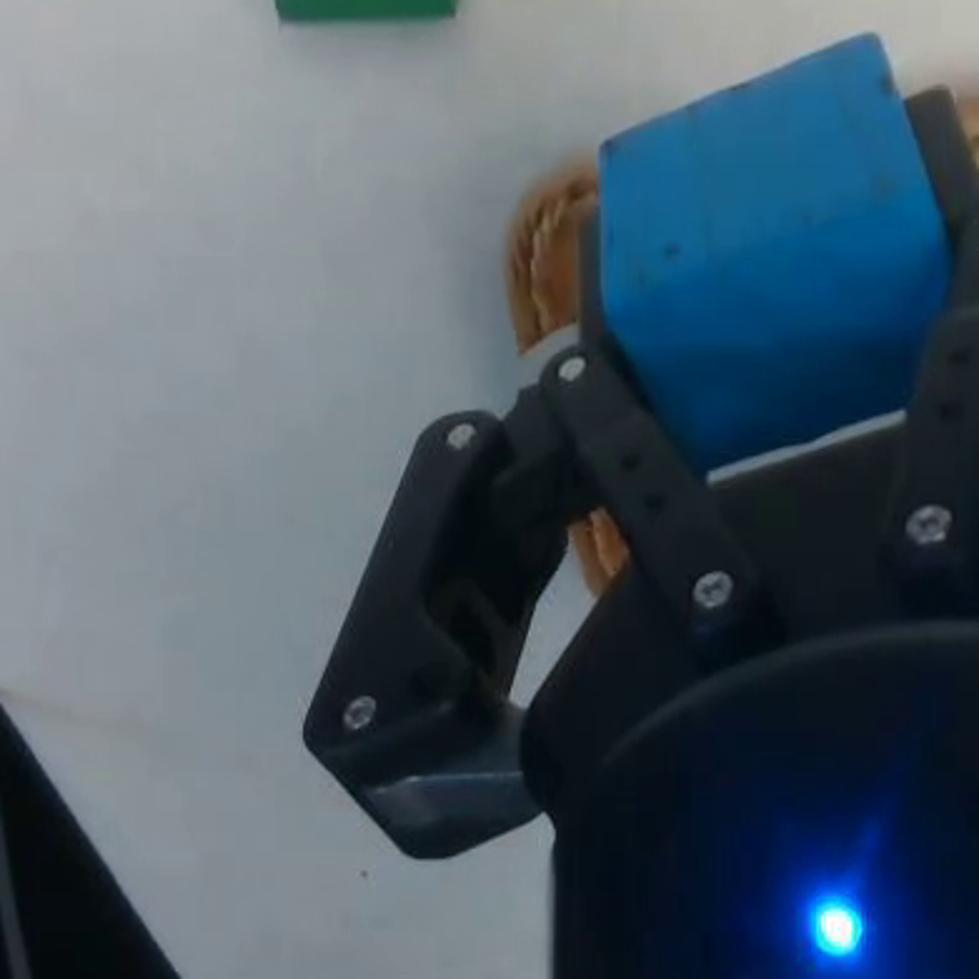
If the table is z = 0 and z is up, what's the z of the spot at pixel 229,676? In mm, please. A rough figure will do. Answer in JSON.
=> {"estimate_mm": 0}
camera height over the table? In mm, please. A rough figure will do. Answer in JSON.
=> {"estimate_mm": 454}
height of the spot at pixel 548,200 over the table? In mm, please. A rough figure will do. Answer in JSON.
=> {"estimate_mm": 69}
